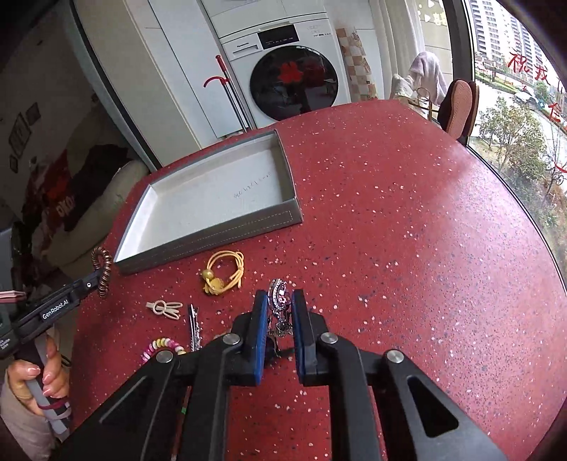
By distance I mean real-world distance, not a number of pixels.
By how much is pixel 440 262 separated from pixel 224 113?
133.5cm

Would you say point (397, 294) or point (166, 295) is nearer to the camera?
point (397, 294)

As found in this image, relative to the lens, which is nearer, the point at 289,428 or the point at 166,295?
the point at 289,428

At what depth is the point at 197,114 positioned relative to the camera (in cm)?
105.0

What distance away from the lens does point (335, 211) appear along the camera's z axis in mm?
244

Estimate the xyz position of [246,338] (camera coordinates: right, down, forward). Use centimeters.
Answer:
(-1.2, 3.6, 7.6)

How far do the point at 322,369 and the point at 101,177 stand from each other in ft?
4.643

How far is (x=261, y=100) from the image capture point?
1.043 meters

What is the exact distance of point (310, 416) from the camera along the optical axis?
12.7 cm

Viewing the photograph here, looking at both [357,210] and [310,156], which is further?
[310,156]

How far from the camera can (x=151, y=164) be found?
1023 millimetres

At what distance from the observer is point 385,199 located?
232 millimetres

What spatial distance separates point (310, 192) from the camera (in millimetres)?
277

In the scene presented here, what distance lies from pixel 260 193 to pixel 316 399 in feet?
0.838

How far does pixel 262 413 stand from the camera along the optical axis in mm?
138

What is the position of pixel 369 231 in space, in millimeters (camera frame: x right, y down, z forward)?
(96, -11, 214)

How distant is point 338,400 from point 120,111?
1277 mm

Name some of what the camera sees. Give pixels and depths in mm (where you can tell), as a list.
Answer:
- silver rhinestone clip (279, 296): 126 mm
- tray (212, 241): 255 mm
- pastel bead bracelet (159, 345)
- yellow hair tie (223, 271)
- cream bunny clip (164, 308): 227 mm
